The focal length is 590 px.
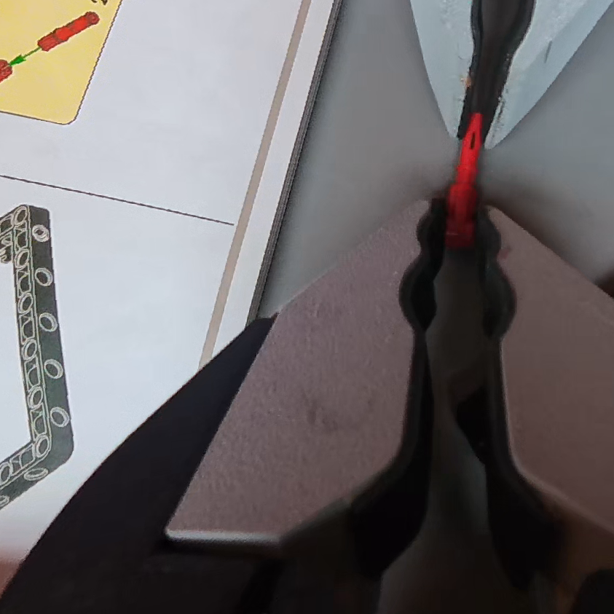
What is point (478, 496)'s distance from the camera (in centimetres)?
13.7

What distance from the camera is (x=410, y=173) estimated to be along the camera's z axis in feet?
0.49

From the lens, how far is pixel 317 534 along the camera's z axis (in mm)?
69

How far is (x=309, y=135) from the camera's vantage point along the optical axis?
6.16 inches

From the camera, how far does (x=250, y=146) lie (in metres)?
0.15

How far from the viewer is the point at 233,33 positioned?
156 millimetres

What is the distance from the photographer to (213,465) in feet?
0.26

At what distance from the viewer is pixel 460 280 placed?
145 millimetres
